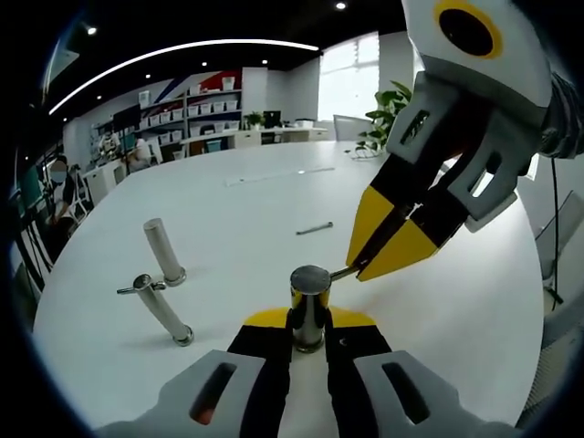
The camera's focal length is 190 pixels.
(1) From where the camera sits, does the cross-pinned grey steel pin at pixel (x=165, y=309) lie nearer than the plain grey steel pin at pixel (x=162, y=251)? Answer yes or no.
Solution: yes
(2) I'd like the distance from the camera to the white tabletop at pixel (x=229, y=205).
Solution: Estimated at 30.6 cm.
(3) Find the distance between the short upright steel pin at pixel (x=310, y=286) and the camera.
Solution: It's roughly 8.8 cm from the lens.
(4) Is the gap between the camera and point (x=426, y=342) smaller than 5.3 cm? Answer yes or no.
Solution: no
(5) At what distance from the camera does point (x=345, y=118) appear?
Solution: 125.7 cm, roughly.
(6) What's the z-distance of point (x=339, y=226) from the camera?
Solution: The camera is 25.4 cm from point (x=339, y=226).
